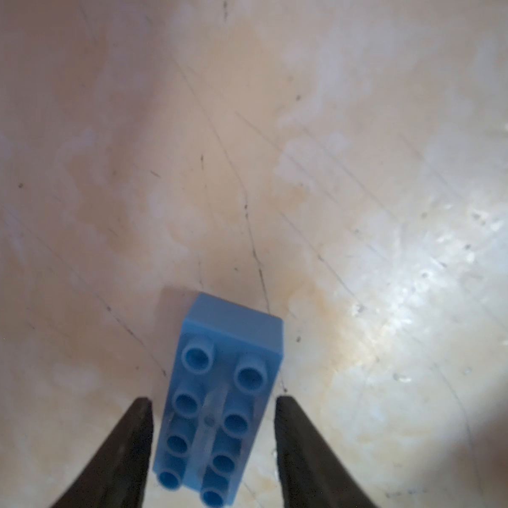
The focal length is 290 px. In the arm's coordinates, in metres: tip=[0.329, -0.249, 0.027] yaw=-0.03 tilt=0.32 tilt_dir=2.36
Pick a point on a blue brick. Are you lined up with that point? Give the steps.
Blue brick: at (219, 396)
Going straight down, the gripper lands at: (212, 412)
Offset right in the picture ≈ 0.003 m
Offset up in the picture ≈ 0.010 m
Picture right, in the arm's axes = (cos(yaw), sin(yaw)) = (cos(-0.03), sin(-0.03)) = (1.000, -0.030)
Picture up, in the arm's axes = (-sin(yaw), cos(yaw)) = (0.030, 1.000)
Move = offset right × picture right + offset up × picture up = 0.003 × (1.000, -0.030) + 0.010 × (0.030, 1.000) = (0.003, 0.010) m
Target = tip + move = (0.329, -0.249) + (0.003, 0.010) = (0.332, -0.239) m
Distance to move = √(0.003² + 0.010²) = 0.010 m
Lined up (within 0.02 m)? 0.010 < 0.02, so yes
